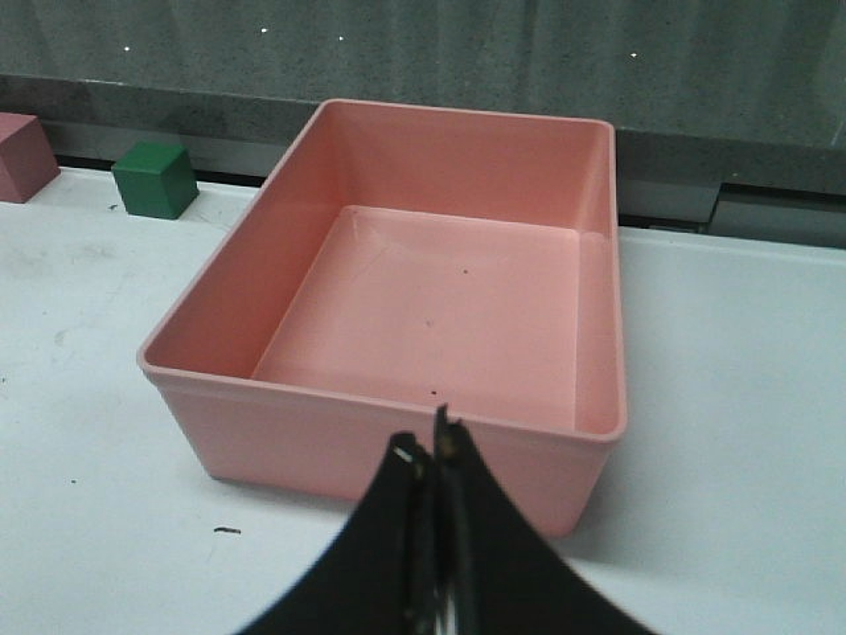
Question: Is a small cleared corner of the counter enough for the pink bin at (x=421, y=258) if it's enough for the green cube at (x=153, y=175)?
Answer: no

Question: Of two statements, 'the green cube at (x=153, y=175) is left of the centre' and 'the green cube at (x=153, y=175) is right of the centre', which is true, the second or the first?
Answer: the first

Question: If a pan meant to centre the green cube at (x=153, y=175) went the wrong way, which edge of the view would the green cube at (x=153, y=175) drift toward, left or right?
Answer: left

